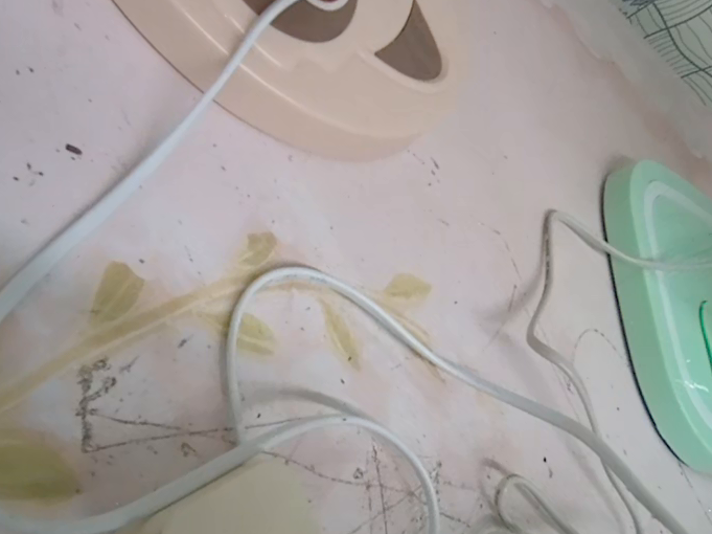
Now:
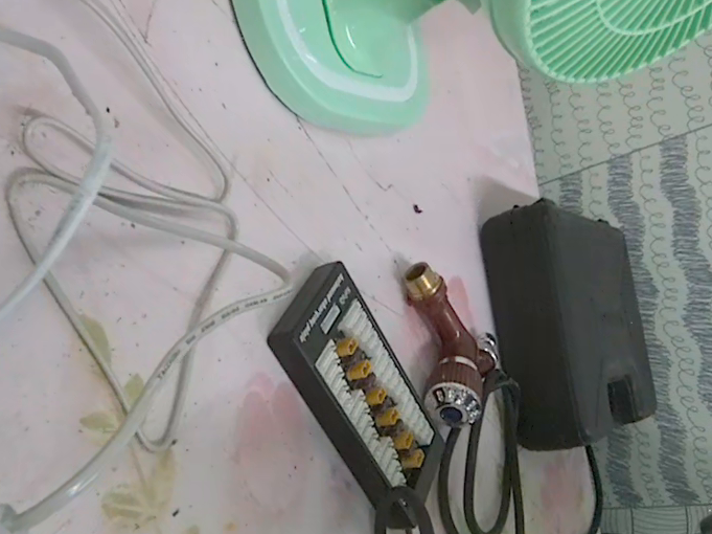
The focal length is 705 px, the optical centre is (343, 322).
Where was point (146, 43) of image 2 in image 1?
[570, 391]
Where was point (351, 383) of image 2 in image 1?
out of view
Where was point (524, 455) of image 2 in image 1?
out of view
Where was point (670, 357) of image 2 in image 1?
out of view
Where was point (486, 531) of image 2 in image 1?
out of view
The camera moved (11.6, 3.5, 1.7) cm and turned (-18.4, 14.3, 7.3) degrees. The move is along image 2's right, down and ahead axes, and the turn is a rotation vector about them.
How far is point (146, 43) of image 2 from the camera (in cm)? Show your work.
Same point in image 1: (570, 391)
Lens distortion: small, but non-square pixels can throw off triangulation
Estimated depth: about 34.7 cm
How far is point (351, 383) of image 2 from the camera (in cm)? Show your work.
Same point in image 1: out of view, so can't triangulate
Estimated depth: about 39.8 cm
